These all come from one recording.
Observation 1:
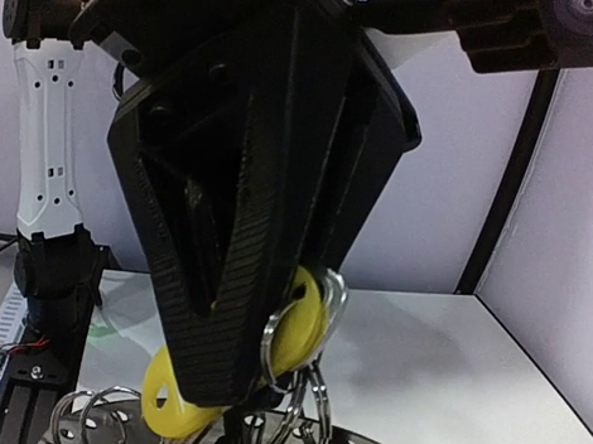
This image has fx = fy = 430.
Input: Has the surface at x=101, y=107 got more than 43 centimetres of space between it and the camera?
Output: Yes
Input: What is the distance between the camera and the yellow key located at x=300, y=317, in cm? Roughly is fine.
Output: 7
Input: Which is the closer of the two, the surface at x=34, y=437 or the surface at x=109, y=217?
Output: surface at x=34, y=437
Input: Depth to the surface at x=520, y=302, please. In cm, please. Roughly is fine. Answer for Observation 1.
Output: 75
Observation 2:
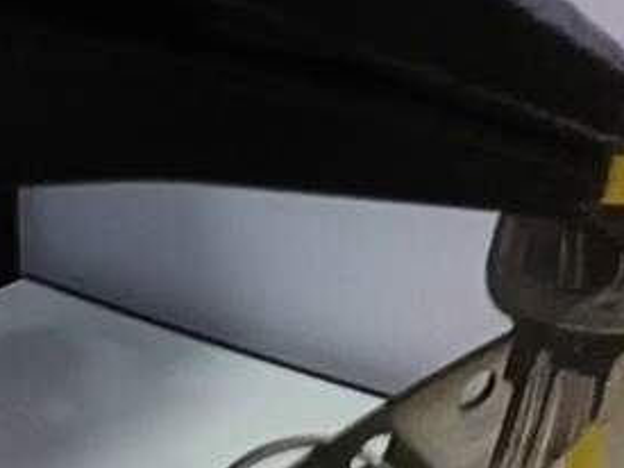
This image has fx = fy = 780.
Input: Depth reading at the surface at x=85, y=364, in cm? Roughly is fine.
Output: 62
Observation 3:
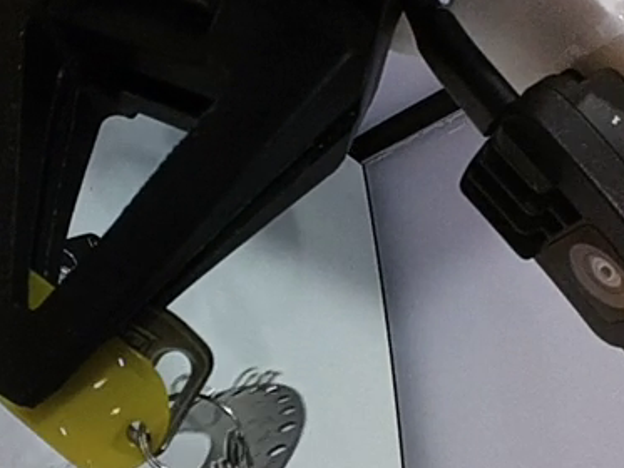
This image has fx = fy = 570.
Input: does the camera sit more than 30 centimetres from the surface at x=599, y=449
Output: Yes
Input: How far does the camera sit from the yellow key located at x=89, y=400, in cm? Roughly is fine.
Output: 9
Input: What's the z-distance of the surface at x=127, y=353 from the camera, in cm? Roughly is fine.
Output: 9
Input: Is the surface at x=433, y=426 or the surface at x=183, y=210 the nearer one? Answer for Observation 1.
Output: surface at x=183, y=210
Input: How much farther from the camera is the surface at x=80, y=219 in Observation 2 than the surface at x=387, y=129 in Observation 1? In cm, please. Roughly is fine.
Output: 66
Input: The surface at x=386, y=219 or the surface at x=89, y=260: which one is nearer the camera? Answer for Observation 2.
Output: surface at x=386, y=219
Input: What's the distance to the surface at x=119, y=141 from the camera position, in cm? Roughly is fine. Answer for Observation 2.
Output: 5
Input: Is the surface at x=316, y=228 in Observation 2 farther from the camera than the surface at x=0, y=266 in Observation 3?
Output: Yes
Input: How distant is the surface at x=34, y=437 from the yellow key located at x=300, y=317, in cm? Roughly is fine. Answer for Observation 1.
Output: 40
